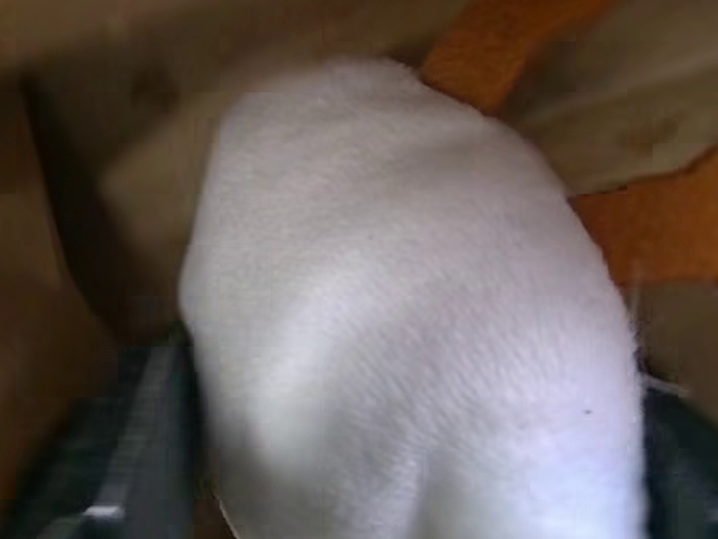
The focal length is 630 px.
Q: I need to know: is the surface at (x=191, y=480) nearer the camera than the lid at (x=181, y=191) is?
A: I don't see the lid anywhere in the frame.
